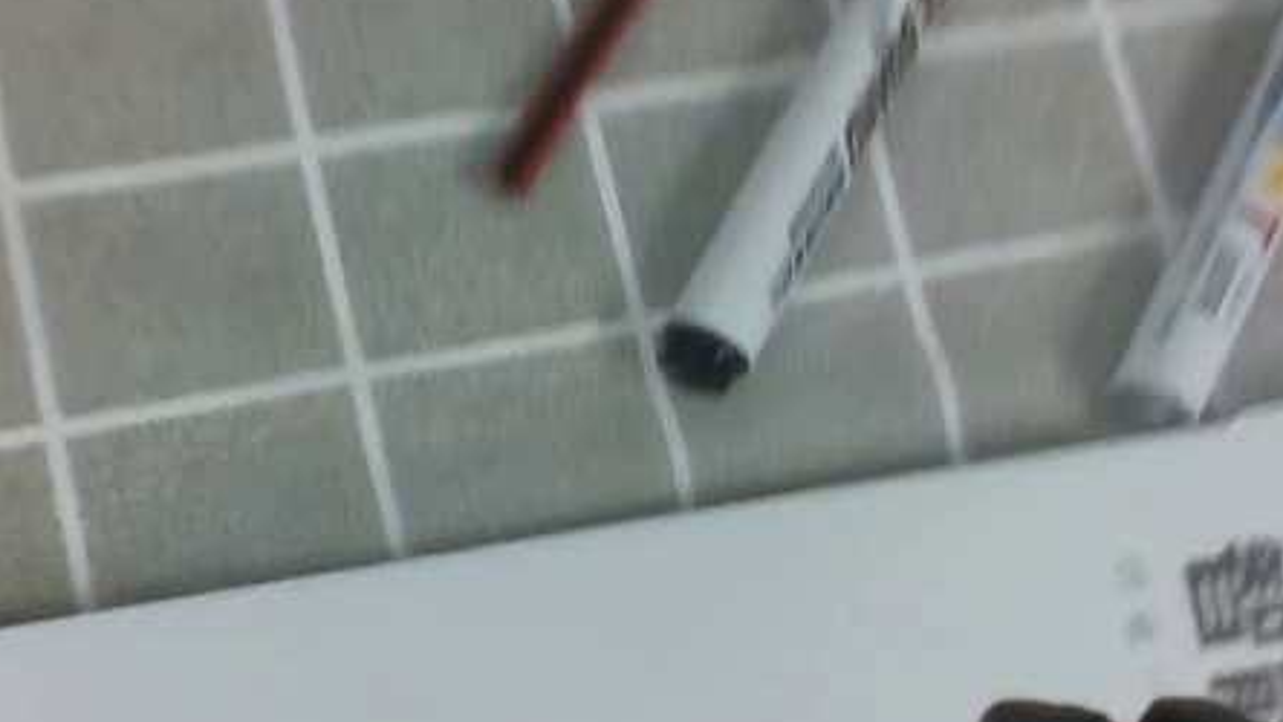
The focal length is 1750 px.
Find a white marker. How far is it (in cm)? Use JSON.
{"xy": [796, 183], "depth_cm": 28.1}
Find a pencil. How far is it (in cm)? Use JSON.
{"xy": [527, 151], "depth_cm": 28.5}
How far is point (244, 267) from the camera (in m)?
0.280
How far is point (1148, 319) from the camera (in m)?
0.297
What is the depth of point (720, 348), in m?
0.274
